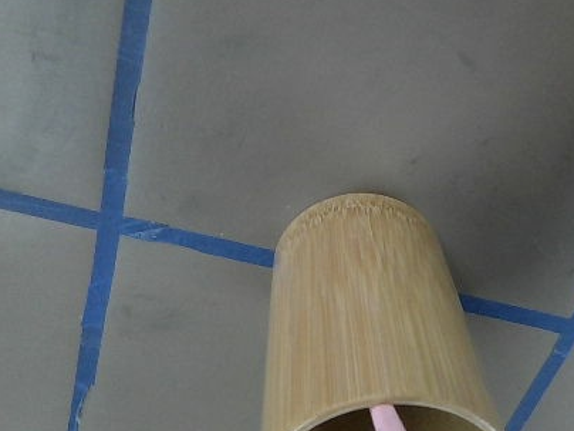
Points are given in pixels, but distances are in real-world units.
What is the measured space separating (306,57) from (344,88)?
2.0cm

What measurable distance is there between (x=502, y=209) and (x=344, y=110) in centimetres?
8.9

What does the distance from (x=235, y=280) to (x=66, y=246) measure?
0.260ft

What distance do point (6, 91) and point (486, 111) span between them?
198 mm

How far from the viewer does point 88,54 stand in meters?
0.270

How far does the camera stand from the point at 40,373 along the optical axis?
0.354m

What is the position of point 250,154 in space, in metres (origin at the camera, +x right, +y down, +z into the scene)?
(-0.015, -0.026, 0.289)

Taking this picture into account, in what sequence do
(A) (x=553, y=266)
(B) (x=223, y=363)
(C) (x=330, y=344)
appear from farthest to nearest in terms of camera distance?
(B) (x=223, y=363), (A) (x=553, y=266), (C) (x=330, y=344)

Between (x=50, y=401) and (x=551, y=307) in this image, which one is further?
(x=50, y=401)

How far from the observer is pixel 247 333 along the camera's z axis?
13.28 inches

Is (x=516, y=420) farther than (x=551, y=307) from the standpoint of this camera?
Yes

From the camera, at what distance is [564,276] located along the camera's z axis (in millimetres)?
315

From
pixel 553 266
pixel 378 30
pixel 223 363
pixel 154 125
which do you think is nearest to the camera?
pixel 378 30

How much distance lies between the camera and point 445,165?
0.288 m

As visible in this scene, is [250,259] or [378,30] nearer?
[378,30]

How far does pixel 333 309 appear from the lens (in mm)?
227

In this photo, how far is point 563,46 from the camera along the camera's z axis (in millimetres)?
261

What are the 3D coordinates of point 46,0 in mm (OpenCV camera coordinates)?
(-91, -81, 261)

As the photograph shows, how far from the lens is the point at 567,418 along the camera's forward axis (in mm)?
364

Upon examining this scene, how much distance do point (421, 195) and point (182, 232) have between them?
0.111 meters

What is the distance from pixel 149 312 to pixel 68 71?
0.122 metres

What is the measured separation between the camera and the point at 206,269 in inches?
12.56

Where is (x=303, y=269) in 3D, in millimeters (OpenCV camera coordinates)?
(7, 22, 261)
